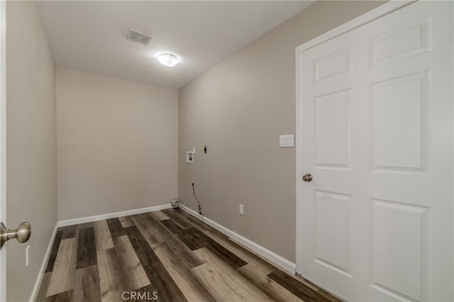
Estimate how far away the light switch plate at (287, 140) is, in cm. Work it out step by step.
Opposite edges: (279, 140), (294, 140)
Real size ≈ 15.3 cm
Size in the image = 294 - 279 = 15 px
Focal length ≈ 200 px
Depth = focal length × real size / size in the image = 200 × 15.3 / 15 = 204.0 cm
